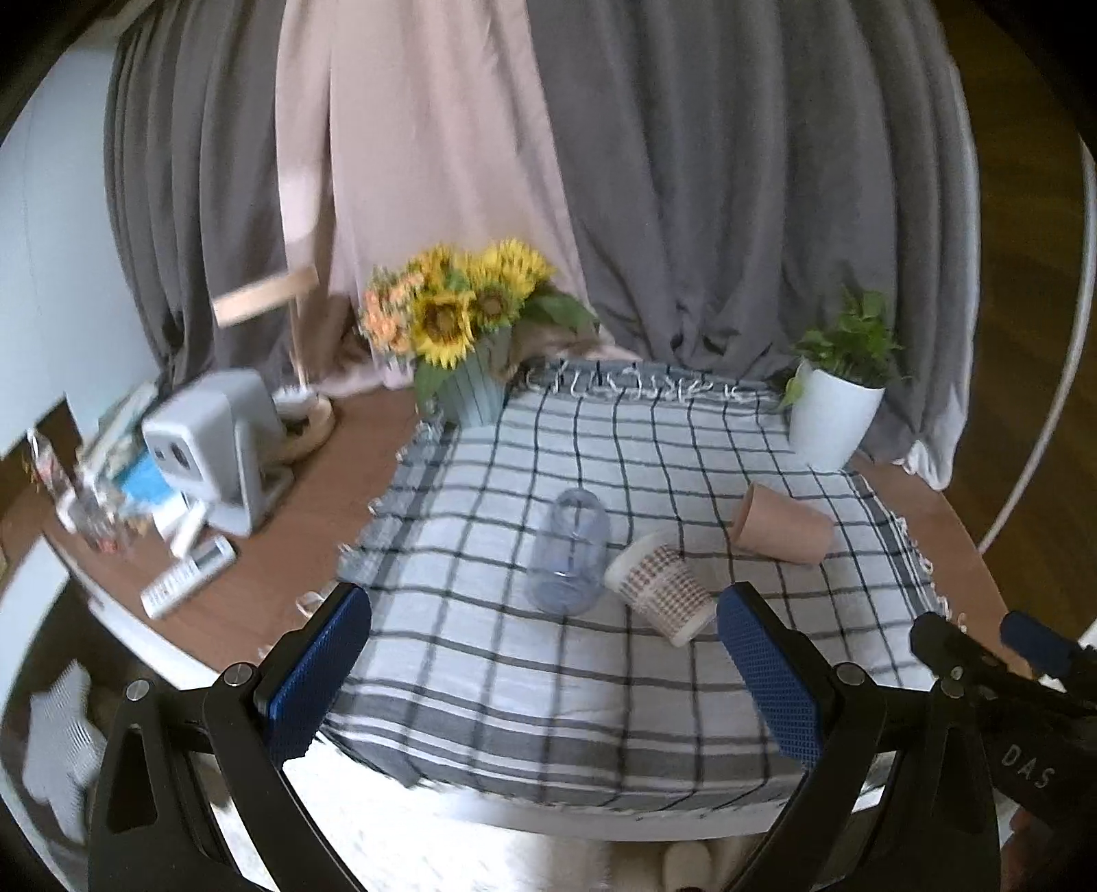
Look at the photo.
**Question:** In the picture, would the plain pink cup at pixel (782,530) be moved right or left to get to the checked cloth at pixel (480,659)?
[1] left
[2] right
**Answer:** 1

**Question:** Given the potted plant, is the checked cloth at pixel (480,659) down or up from it in the picture?
[1] down
[2] up
**Answer:** 1

**Question:** Can you tell me if the paper cup at pixel (662,595) is too wide for a gripper that opens to 3 centimeters?
[1] No
[2] Yes
**Answer:** 2

